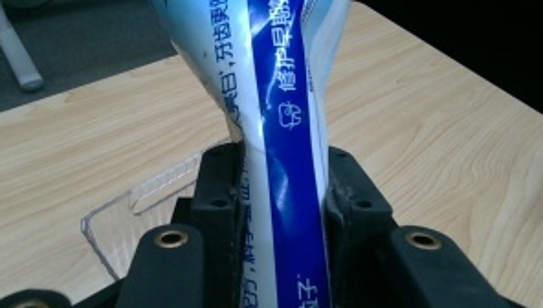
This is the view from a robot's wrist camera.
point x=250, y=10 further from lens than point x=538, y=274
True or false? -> False.
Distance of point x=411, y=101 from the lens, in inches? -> 19.2
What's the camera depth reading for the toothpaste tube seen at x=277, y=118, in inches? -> 3.5
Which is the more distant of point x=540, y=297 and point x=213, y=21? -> point x=540, y=297
